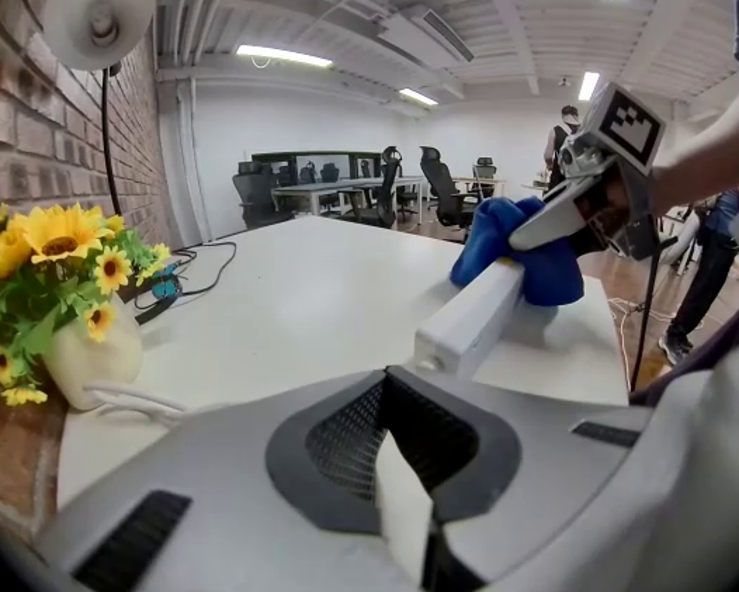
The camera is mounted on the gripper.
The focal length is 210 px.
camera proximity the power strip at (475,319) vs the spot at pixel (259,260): power strip at (475,319)
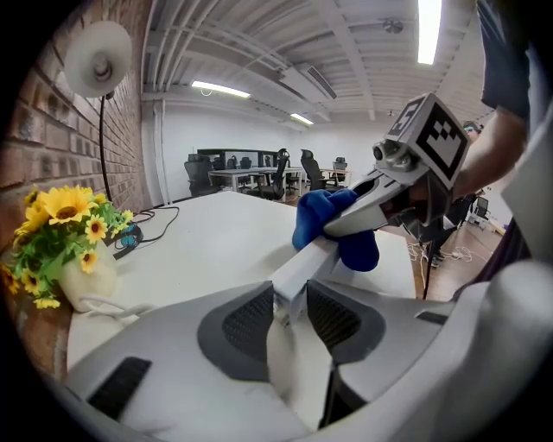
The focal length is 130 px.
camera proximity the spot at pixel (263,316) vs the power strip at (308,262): spot at pixel (263,316)
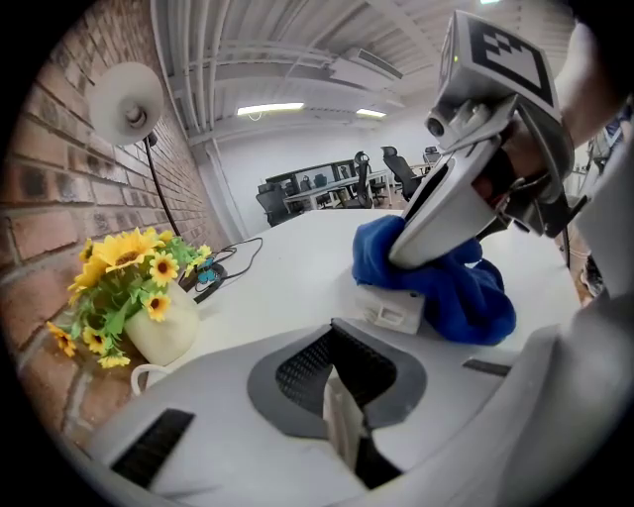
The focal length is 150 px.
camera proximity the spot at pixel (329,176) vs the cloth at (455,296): cloth at (455,296)
